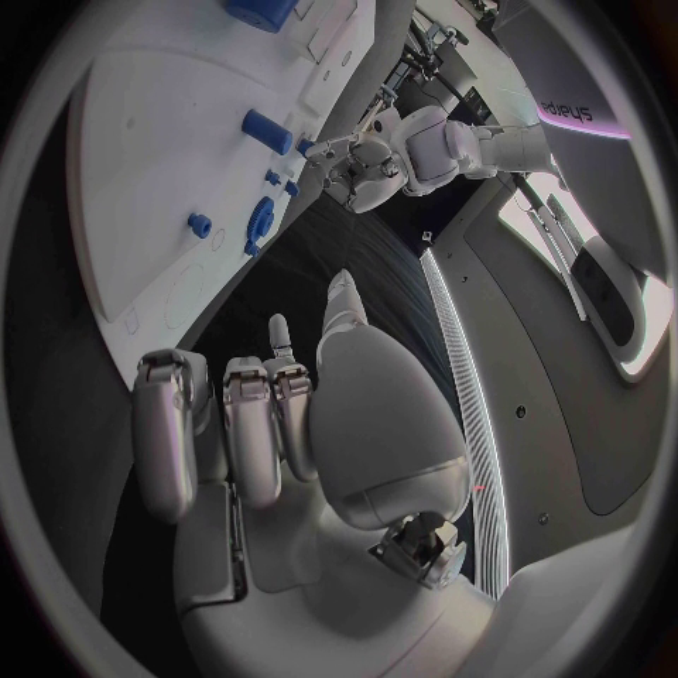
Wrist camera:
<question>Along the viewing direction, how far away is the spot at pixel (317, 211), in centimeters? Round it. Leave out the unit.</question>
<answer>148</answer>
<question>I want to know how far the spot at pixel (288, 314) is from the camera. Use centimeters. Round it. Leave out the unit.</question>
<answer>83</answer>
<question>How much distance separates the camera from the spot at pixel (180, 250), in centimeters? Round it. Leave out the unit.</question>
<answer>11</answer>
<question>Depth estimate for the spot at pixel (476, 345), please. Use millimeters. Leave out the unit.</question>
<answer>1596</answer>
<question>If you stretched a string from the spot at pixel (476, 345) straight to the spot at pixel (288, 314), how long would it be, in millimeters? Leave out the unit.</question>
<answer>1816</answer>
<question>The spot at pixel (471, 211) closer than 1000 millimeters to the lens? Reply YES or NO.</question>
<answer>NO.</answer>
